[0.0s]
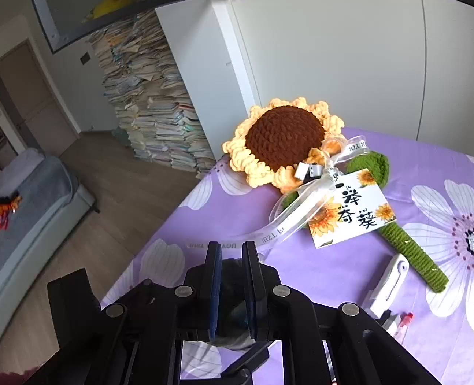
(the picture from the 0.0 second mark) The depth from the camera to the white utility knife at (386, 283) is eighteen centimetres.
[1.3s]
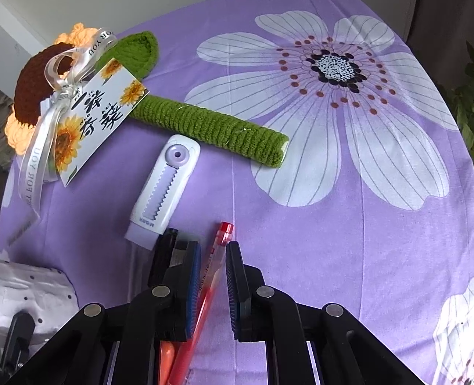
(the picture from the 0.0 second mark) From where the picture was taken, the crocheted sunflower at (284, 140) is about thirty-two centimetres away.
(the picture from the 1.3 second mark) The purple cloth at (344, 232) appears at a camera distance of twelve centimetres.
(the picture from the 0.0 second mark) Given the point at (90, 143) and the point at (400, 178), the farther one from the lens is the point at (90, 143).
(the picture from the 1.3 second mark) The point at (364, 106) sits fourteen centimetres from the camera.
